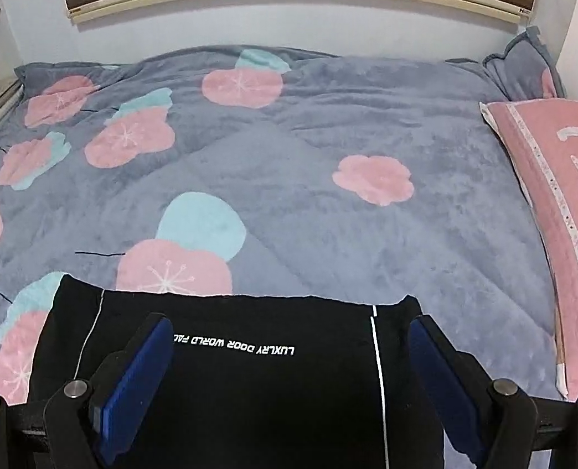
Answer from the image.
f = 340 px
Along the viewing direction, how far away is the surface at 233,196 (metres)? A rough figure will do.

0.62 metres

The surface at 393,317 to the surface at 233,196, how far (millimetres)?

360 millimetres

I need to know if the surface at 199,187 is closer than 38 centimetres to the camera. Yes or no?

no

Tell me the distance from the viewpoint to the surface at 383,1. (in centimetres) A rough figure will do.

74 centimetres

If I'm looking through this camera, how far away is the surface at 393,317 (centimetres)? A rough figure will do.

43 centimetres

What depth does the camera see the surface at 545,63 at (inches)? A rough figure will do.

25 inches

